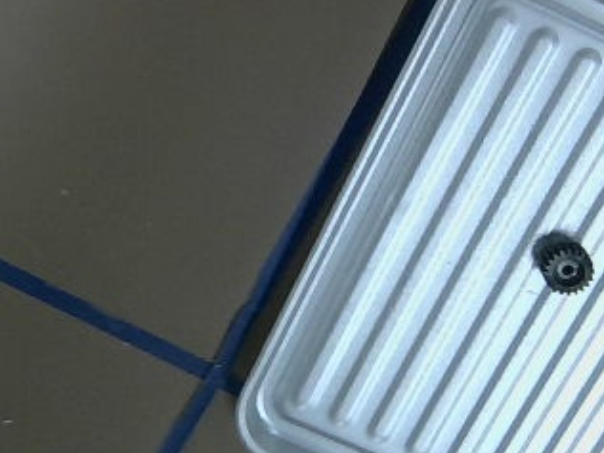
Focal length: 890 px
From the viewpoint of this photo, the spot at column 599, row 452 is 0.430 m away.
From the viewpoint of this photo, the spot at column 318, row 297 is 0.408 m away.
From the viewpoint of this photo, the spot at column 243, row 83 is 0.380 m away.
From the viewpoint of this photo, the spot at column 591, row 408 is 0.422 m away.
From the viewpoint of this photo, the spot at column 12, row 262 is 0.414 m away.
From the viewpoint of this photo, the spot at column 79, row 73 is 0.383 m away.
Straight-line distance, the spot at column 318, row 297 to the spot at column 599, row 452: 0.155 m.
The z-distance from the camera to the spot at column 436, row 75 is 0.372 m.
